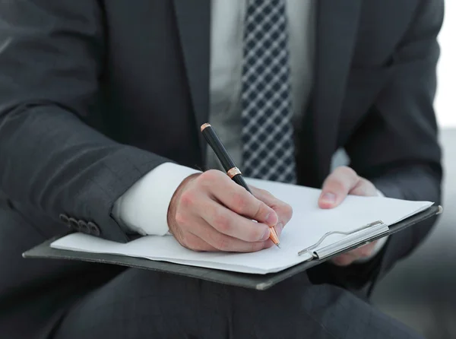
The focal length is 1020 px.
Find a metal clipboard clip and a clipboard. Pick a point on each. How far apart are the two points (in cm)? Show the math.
Metal clipboard clip: pixel (343, 233), depth ≈ 90.6 cm
Clipboard: pixel (229, 275), depth ≈ 84.6 cm
Offset in the image plane ≈ 10.6 cm
Depth offset = 90.6 - 84.6 = 6.0 cm
Total distance = sqrt(offset in the image plane^2 + depth offset^2) = sqrt(10.6^2 + 6.0^2) = 12.2 cm
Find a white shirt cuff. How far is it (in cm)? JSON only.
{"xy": [150, 200], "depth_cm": 97.0}
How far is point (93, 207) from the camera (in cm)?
97.7
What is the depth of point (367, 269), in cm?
117.2
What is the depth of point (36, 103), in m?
1.09
